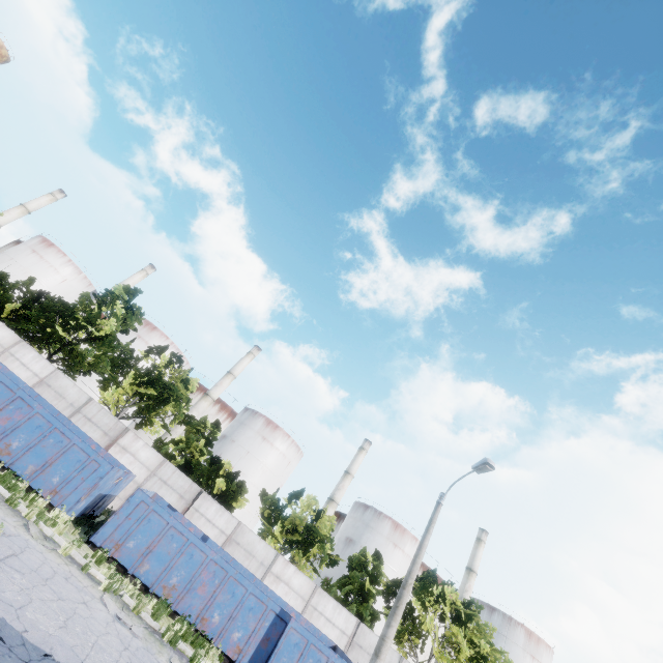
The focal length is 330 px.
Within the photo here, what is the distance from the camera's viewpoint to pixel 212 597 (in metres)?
12.3

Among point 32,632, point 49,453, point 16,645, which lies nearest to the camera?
point 16,645

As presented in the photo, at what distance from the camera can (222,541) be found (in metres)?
18.8

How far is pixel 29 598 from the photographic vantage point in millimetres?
7105

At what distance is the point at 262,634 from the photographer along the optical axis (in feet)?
40.4

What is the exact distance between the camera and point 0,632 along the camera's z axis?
223 inches

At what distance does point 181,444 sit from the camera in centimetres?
2692

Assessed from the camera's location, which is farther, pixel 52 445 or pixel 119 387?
pixel 119 387

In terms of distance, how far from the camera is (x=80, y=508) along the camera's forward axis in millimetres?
12953

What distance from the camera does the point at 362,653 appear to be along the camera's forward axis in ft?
60.6

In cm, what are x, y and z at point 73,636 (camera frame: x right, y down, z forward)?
(-549, 649, 705)

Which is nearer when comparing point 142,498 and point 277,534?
point 142,498

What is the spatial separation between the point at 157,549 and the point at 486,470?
12810 mm

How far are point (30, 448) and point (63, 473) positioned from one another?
5.30 ft

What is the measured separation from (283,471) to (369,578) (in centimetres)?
2871

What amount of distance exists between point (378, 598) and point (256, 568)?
3691 centimetres

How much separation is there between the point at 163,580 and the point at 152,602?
2.52ft

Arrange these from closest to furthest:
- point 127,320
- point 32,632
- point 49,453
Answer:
point 32,632
point 49,453
point 127,320

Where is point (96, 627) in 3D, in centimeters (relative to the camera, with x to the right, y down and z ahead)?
(-566, 713, 800)

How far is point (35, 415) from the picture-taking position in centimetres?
1323

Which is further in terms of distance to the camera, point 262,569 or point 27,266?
point 27,266

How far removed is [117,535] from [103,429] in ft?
30.2

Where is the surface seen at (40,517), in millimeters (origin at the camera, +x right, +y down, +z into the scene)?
(-9382, 6004, 10703)
